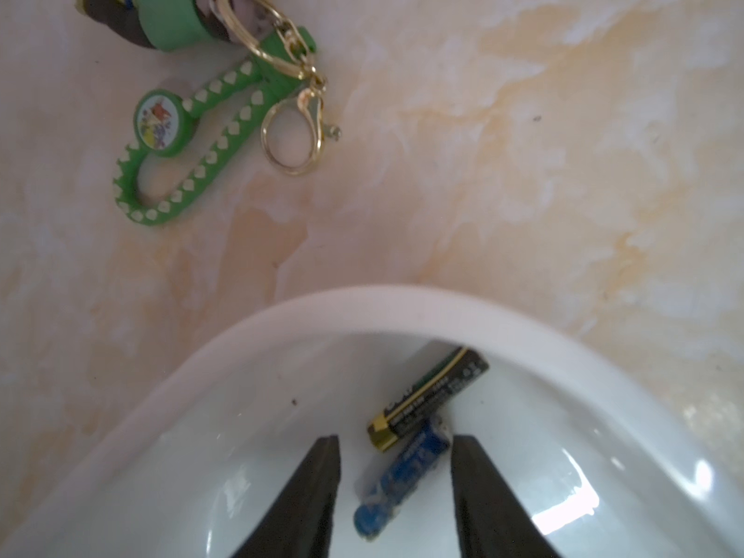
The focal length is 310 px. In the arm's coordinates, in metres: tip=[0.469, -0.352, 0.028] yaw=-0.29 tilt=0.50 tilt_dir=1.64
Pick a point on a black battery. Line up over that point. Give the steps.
Black battery: pixel (429, 401)
Spot straight below the gripper: (395, 442)
Error right in the image ≈ 0.012 m
Error up in the image ≈ 0.013 m
Image right, in the arm's axes = (cos(yaw), sin(yaw)) = (cos(-0.29), sin(-0.29)) = (0.958, -0.286)
Image up, in the arm's axes = (-sin(yaw), cos(yaw)) = (0.286, 0.958)
Move = error right × image right + error up × image up = 0.012 × (0.958, -0.286) + 0.013 × (0.286, 0.958) = (0.015, 0.009) m
New position = tip + move = (0.469, -0.352) + (0.015, 0.009) = (0.484, -0.343) m
Length of the move = √(0.015² + 0.009²) = 0.017 m
Lined up before moving (within 0.02 m)? 0.017 < 0.02, so yes
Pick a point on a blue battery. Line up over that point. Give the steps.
Blue battery: pixel (401, 478)
Spot straight below the gripper: (395, 442)
Error right in the image ≈ 0.002 m
Error up in the image ≈ -0.011 m
Image right, in the arm's axes = (cos(yaw), sin(yaw)) = (cos(-0.29), sin(-0.29)) = (0.958, -0.286)
Image up, in the arm's axes = (-sin(yaw), cos(yaw)) = (0.286, 0.958)
Move = error right × image right + error up × image up = 0.002 × (0.958, -0.286) + (-0.011) × (0.286, 0.958) = (-0.001, -0.011) m
New position = tip + move = (0.469, -0.352) + (-0.001, -0.011) = (0.468, -0.363) m
Length of the move = √((-0.001)² + (-0.011)²) = 0.011 m
Lined up before moving (within 0.02 m)? 0.011 < 0.02, so yes
